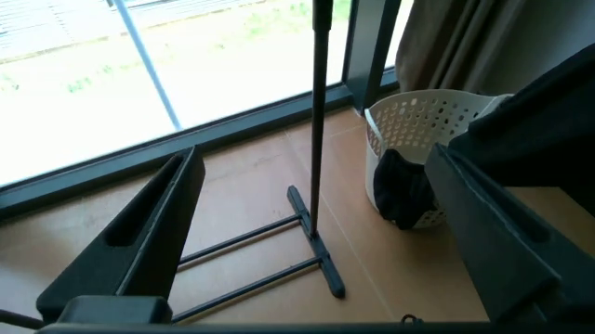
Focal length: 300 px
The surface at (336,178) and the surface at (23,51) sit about 46.9 in from each other.
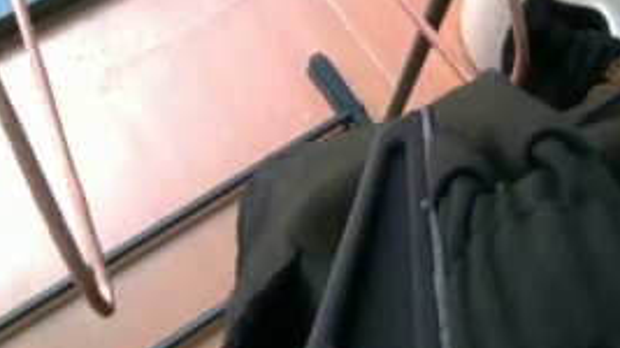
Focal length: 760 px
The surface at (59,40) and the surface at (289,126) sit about 16.3 in from each other.
